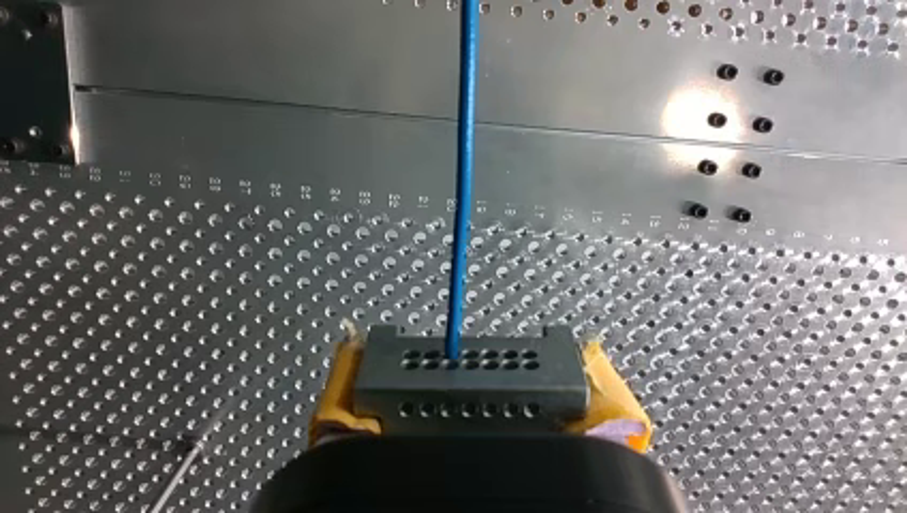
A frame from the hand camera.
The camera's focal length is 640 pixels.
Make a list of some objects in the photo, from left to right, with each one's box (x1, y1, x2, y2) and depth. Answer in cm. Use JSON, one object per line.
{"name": "black screw", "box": [0, 139, 26, 156], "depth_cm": 42.1}
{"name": "black metal plate", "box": [0, 0, 75, 162], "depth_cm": 41.2}
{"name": "black screw", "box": [717, 64, 738, 81], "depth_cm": 40.6}
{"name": "black screw", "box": [764, 68, 785, 86], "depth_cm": 40.8}

